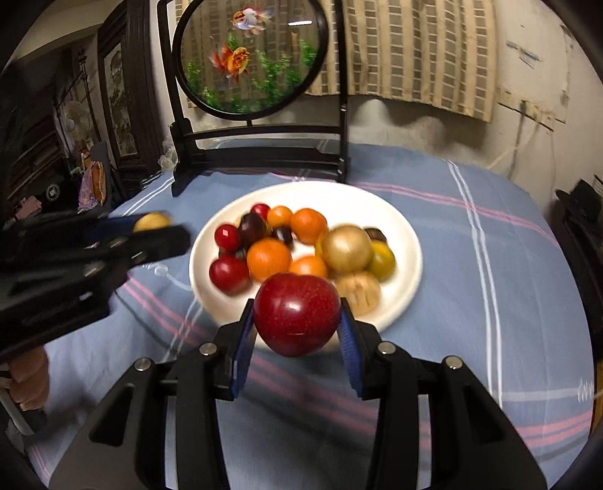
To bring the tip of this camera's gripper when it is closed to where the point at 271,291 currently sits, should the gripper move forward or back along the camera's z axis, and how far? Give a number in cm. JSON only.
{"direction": "back", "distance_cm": 2.9}

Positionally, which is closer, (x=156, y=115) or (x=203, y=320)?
(x=203, y=320)

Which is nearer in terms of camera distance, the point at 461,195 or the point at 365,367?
the point at 365,367

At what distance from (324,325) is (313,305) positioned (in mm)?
10

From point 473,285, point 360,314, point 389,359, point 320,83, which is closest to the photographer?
point 389,359

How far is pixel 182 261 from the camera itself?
11.13 inches

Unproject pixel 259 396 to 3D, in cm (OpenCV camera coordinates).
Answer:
(-3.3, 12.4, 16.1)

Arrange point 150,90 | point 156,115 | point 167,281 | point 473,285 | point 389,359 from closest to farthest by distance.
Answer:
point 389,359 → point 473,285 → point 167,281 → point 150,90 → point 156,115

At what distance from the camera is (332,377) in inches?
6.68

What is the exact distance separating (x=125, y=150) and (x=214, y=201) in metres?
1.579

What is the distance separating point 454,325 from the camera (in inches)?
7.05

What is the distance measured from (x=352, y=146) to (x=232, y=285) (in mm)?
450

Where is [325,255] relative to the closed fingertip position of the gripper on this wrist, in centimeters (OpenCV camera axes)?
(2.3, -2.8, 7.9)

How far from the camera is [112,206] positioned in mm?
1449

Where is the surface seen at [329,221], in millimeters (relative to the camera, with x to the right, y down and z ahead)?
(41, -34, 308)

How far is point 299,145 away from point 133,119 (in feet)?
4.297

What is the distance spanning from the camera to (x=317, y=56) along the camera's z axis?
260 millimetres

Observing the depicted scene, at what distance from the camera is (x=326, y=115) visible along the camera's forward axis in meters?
0.907

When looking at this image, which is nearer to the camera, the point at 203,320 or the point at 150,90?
the point at 203,320

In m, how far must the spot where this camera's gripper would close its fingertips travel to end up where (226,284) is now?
0.108

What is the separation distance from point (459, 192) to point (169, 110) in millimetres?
1622

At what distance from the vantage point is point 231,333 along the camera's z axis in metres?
0.089

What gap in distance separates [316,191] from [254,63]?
24.8cm

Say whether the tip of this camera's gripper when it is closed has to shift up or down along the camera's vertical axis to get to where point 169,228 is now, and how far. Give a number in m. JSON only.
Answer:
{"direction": "up", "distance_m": 0.046}

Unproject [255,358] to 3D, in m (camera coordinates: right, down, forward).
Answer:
(-0.038, 0.099, 0.187)

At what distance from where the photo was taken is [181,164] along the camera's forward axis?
1.427 feet

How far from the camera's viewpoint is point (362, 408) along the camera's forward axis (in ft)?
0.477
